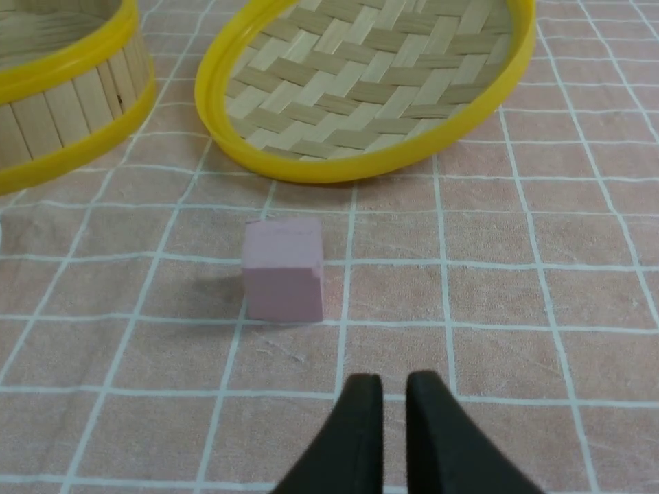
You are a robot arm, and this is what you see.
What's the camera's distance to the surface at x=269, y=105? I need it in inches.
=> 16.8 inches.
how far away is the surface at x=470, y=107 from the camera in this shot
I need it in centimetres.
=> 33.6 centimetres.
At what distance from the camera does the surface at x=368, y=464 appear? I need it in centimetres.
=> 8.5 centimetres.
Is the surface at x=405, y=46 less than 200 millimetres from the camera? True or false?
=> False.
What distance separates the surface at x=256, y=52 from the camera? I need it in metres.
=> 0.465 metres.
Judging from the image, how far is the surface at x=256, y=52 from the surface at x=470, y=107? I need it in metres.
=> 0.194 metres.
